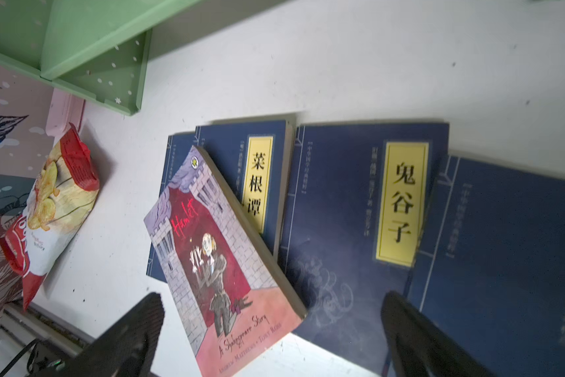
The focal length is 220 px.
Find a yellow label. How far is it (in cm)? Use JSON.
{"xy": [407, 155], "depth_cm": 18.1}
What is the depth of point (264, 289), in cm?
19.9
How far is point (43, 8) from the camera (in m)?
0.29
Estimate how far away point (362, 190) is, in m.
0.19
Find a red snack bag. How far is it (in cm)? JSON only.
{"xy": [63, 192], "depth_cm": 36.8}
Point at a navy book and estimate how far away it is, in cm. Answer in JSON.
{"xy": [363, 172], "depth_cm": 19.5}
